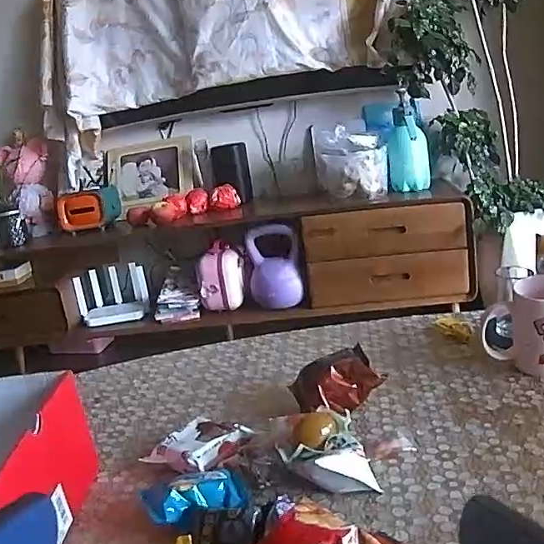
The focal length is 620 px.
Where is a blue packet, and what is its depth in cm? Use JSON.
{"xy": [175, 500], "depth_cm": 48.0}
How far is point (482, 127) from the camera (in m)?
1.783
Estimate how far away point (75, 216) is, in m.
2.042
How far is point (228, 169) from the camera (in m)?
2.062
